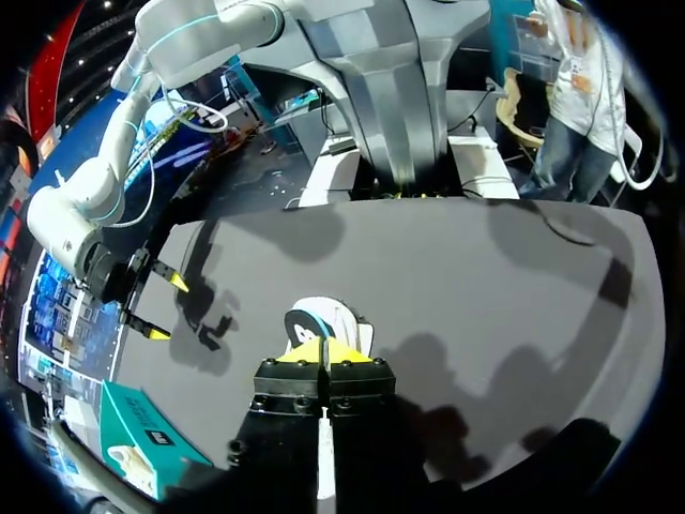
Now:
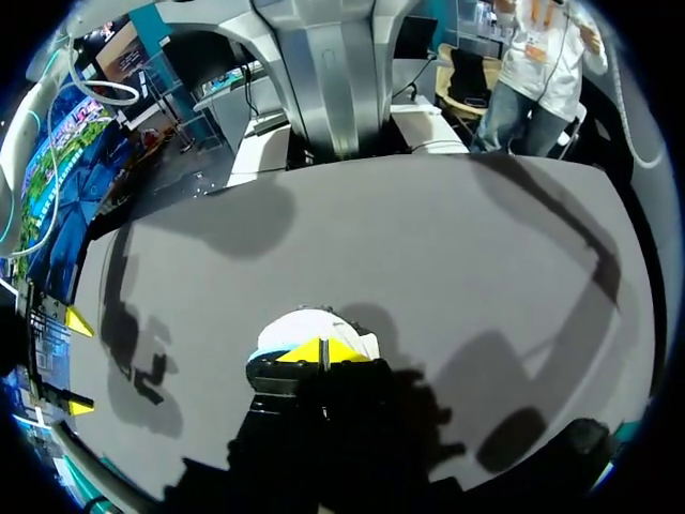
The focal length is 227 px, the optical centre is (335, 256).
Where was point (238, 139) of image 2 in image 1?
[314, 155]
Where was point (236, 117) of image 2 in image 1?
[313, 134]
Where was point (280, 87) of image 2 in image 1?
[348, 119]
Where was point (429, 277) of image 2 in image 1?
[422, 297]
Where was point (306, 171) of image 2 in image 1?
[360, 204]
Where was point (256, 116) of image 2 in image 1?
[332, 135]
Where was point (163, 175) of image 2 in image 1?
[242, 172]
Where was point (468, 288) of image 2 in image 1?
[449, 311]
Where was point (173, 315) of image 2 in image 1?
[244, 292]
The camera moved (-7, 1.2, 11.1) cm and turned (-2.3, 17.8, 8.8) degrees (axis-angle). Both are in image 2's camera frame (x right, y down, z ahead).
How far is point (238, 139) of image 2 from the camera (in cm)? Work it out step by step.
In image 1: (314, 155)
Lens distortion: too large to triangulate
Depth by eye ≈ 95.8 cm
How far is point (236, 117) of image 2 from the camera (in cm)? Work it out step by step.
In image 1: (313, 134)
Lens distortion: too large to triangulate
Depth by eye ≈ 84.3 cm
